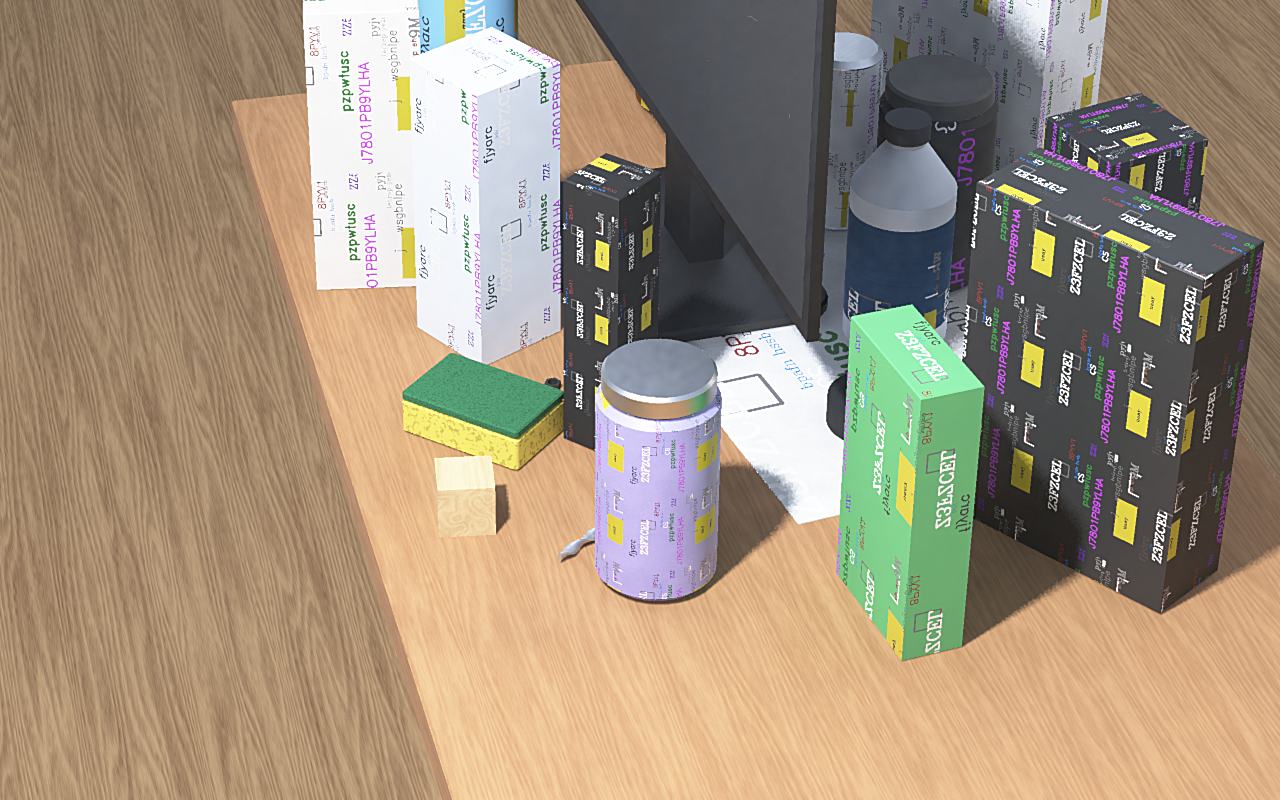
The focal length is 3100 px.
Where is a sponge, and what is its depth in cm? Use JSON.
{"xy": [483, 410], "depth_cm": 194.2}
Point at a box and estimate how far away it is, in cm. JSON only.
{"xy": [1107, 372], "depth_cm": 177.4}
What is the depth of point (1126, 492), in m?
1.802
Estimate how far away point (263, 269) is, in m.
3.431
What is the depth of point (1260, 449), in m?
3.158
